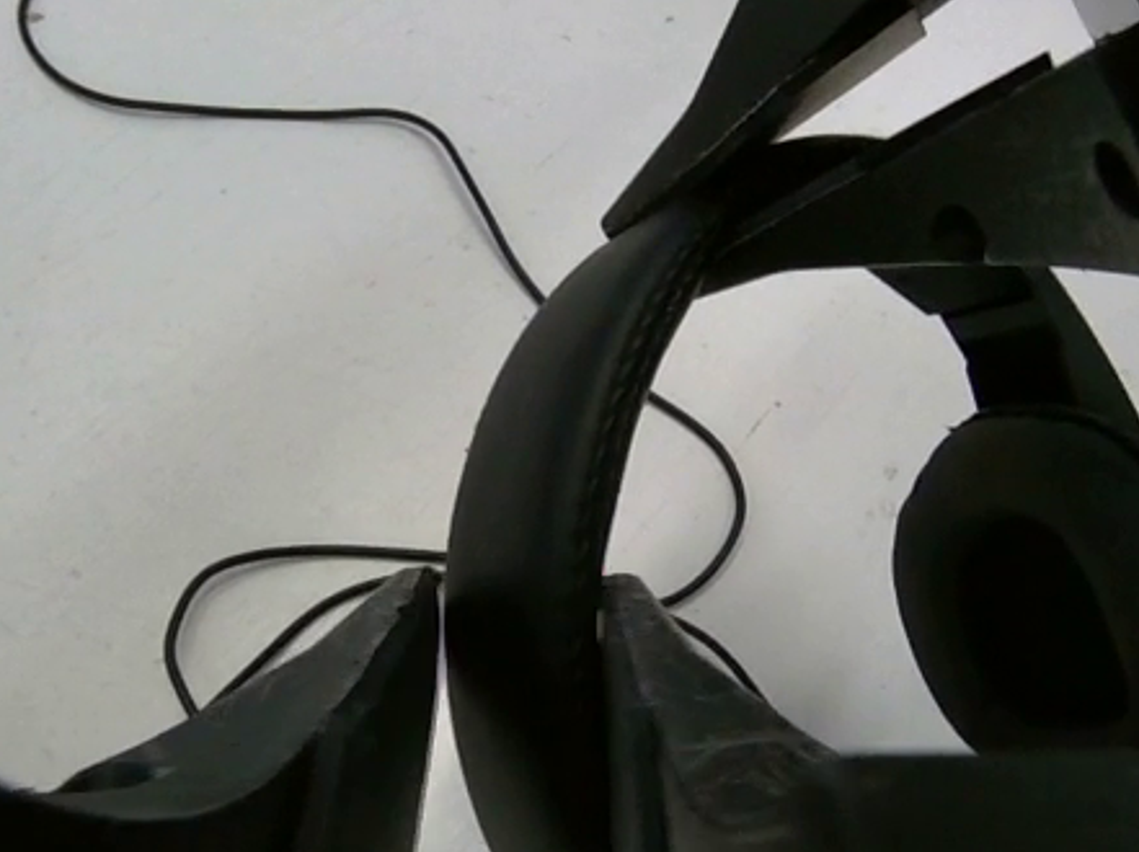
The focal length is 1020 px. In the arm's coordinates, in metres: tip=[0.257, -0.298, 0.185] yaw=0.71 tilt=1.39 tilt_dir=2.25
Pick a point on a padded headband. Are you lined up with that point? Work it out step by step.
Padded headband: at (561, 414)
Spot straight below the gripper: (515, 596)
Error right in the image ≈ 0.004 m
Error up in the image ≈ 0.018 m
Image right, in the arm's axes = (cos(yaw), sin(yaw)) = (cos(0.71), sin(0.71)) = (0.758, 0.652)
Image up, in the arm's axes = (-sin(yaw), cos(yaw)) = (-0.652, 0.758)
Move = error right × image right + error up × image up = 0.004 × (0.758, 0.652) + 0.018 × (-0.652, 0.758) = (-0.009, 0.016) m
Goal = tip + move = (0.257, -0.298) + (-0.009, 0.016) = (0.248, -0.282) m
Distance to move = √((-0.009)² + 0.016²) = 0.018 m
Lined up (within 0.02 m)? 0.018 < 0.02, so yes
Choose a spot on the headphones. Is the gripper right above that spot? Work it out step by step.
Headphones: at (1078, 589)
Spot straight below the gripper: (515, 596)
Error right in the image ≈ 0.115 m
Error up in the image ≈ 0.020 m
Image right, in the arm's axes = (cos(yaw), sin(yaw)) = (cos(0.71), sin(0.71)) = (0.758, 0.652)
Image up, in the arm's axes = (-sin(yaw), cos(yaw)) = (-0.652, 0.758)
Move = error right × image right + error up × image up = 0.115 × (0.758, 0.652) + 0.020 × (-0.652, 0.758) = (0.074, 0.090) m
Goal = tip + move = (0.257, -0.298) + (0.074, 0.090) = (0.331, -0.208) m
Distance to move = √(0.074² + 0.090²) = 0.117 m
Lined up (within 0.02 m)? 0.117 ≥ 0.02, so no
